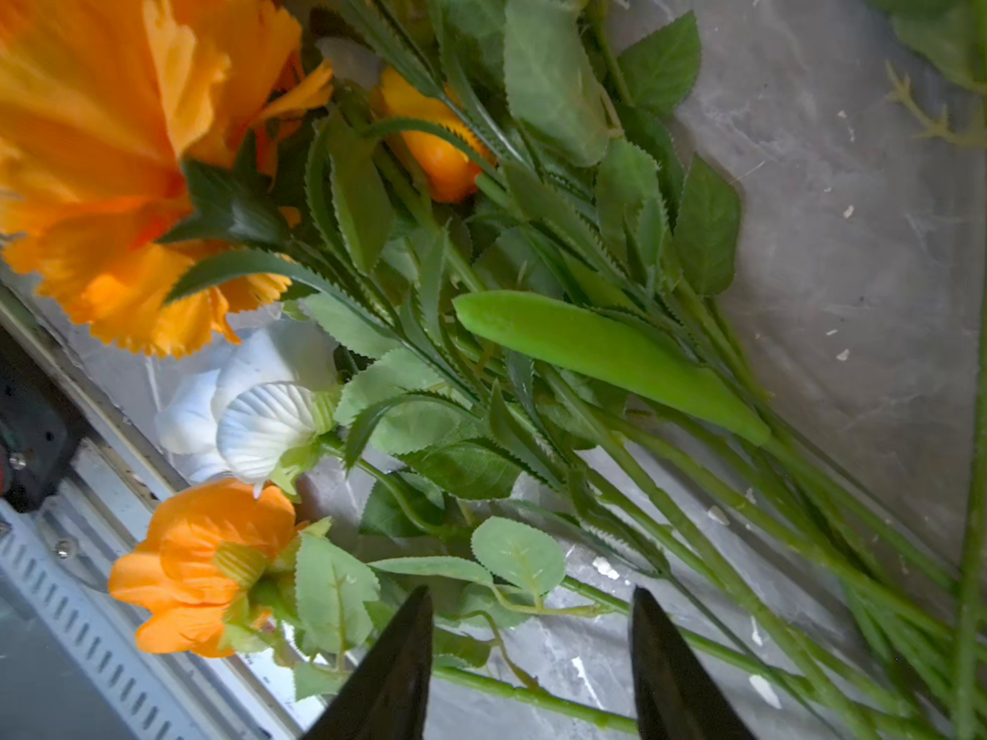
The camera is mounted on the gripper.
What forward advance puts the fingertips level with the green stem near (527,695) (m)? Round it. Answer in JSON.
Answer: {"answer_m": 0.05}
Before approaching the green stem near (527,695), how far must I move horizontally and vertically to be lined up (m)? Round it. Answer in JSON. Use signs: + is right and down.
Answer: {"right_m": 0.00, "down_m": 0.12}
